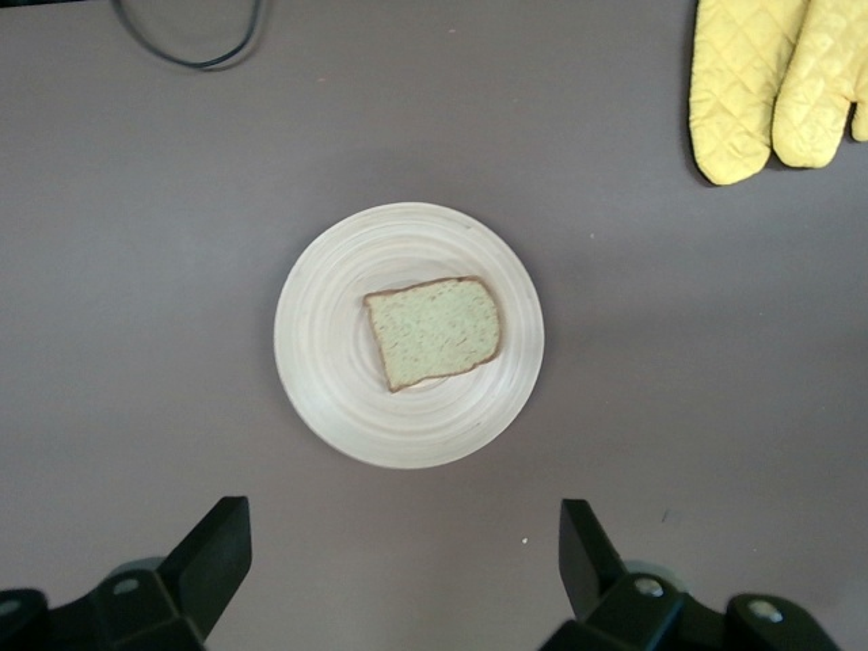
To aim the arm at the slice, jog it 10 millimeters right and 30 millimeters up.
